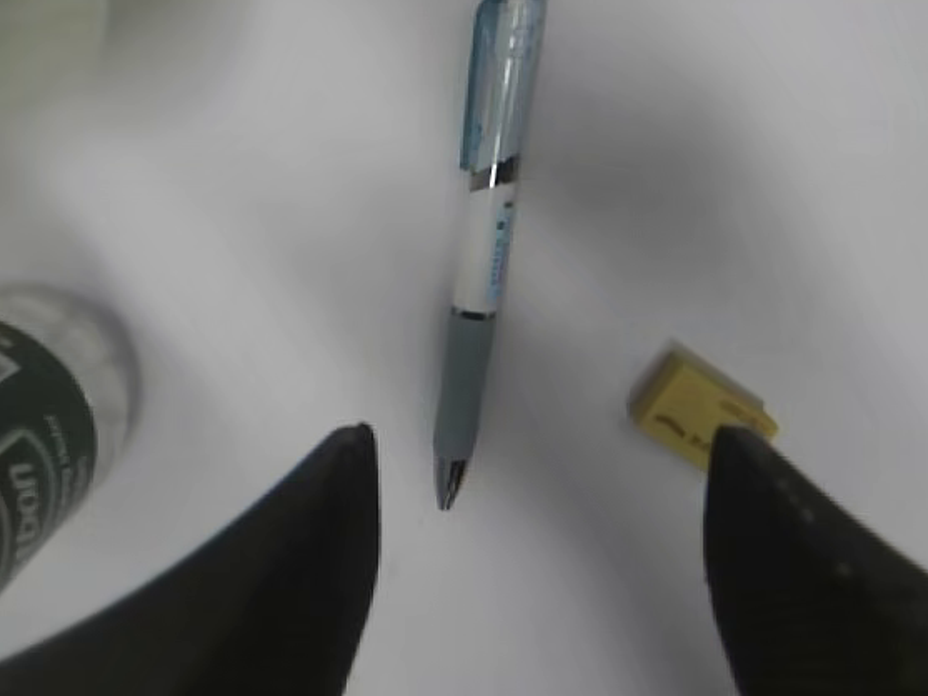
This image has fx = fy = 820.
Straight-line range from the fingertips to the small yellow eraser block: 9.9 cm.
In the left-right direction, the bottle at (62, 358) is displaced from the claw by 10.5 cm to the left.
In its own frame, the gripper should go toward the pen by 0.6 cm to the left and 6.1 cm up.
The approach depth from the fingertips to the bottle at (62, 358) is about 6.4 cm.
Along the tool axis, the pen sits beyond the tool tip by 10.0 cm.
